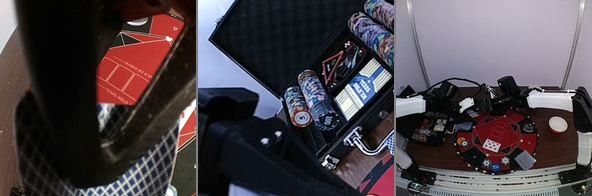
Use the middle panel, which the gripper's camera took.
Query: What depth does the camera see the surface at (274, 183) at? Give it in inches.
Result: It's 4.2 in away.
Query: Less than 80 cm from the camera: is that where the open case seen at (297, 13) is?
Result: Yes.
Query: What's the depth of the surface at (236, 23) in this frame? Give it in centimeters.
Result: Its depth is about 49.3 cm.
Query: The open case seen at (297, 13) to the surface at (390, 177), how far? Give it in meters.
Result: I get 0.350 m.
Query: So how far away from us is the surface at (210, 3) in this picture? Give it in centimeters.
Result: Roughly 49.1 cm.
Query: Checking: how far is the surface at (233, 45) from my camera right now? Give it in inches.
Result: It's roughly 20.0 in from the lens.
